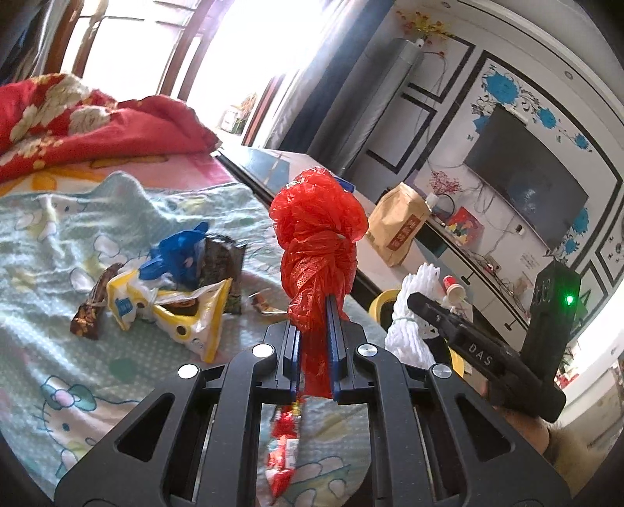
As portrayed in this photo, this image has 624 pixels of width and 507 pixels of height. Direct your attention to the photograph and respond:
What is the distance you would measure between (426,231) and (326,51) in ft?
5.377

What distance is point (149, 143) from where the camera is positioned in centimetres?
35.4

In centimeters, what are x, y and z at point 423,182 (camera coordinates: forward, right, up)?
(208.7, 107.8, 64.1)

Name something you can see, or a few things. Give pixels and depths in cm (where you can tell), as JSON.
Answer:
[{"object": "red flowered quilt", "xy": [77, 128]}, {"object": "blue wrapper", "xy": [179, 252], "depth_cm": 21.0}, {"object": "dark packet", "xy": [220, 265], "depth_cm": 22.4}, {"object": "yellow-and-white snack bag", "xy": [183, 316], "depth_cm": 17.4}, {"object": "crumpled red plastic bag", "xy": [318, 249], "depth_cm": 12.9}, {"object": "pale blue cartoon-print blanket", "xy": [58, 312]}]

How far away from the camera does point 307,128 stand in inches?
73.29

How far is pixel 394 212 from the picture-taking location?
0.791 meters

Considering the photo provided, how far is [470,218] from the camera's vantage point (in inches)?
74.62

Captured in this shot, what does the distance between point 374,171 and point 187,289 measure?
2.445 metres

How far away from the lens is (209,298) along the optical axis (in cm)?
19.2

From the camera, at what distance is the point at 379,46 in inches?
62.21

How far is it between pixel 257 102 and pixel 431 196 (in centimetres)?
170.7

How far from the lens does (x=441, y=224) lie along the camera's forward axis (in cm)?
197.0

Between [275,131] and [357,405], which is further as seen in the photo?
[275,131]

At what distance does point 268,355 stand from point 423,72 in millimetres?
2783

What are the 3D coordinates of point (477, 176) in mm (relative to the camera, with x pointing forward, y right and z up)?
(1754, 1518, 666)

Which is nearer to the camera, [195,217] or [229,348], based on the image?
[229,348]

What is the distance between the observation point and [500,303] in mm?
1528

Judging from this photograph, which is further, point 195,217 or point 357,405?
point 195,217
